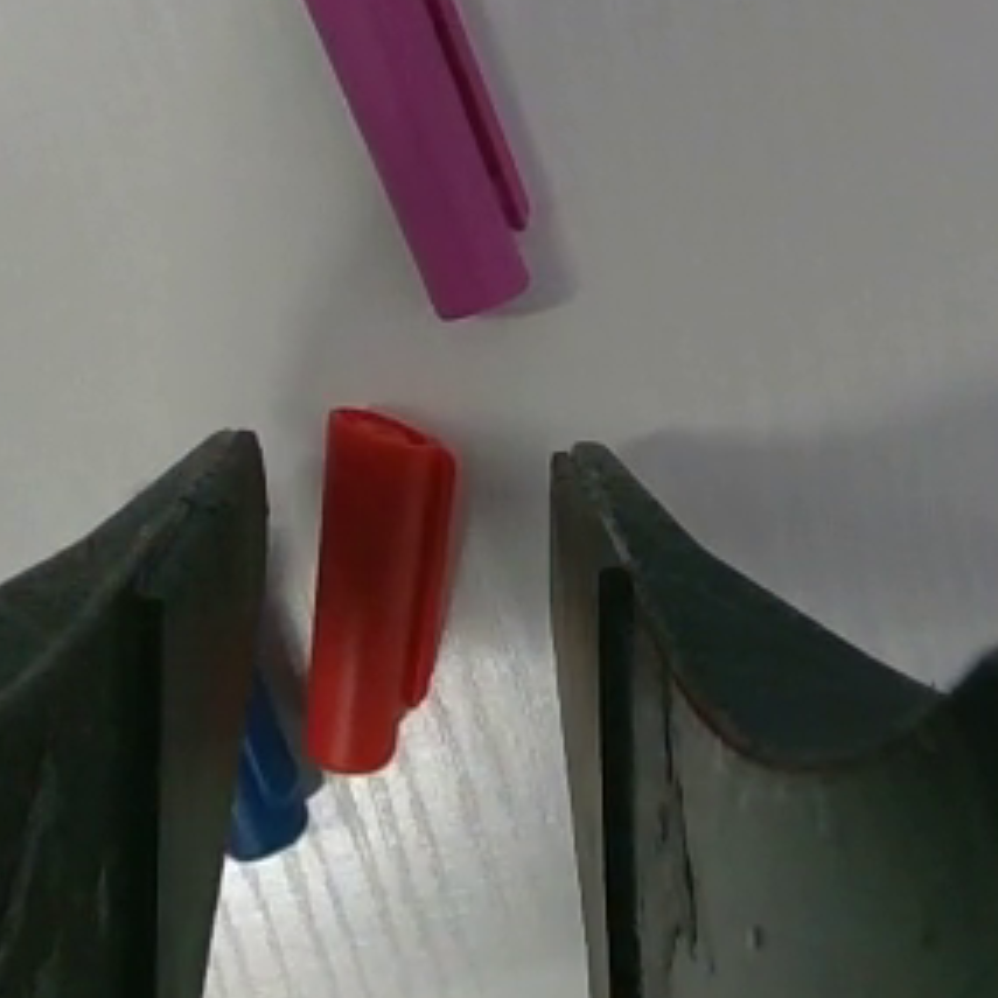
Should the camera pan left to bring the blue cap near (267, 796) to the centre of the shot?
yes
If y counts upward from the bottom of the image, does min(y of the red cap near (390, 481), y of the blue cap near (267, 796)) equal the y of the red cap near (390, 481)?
no
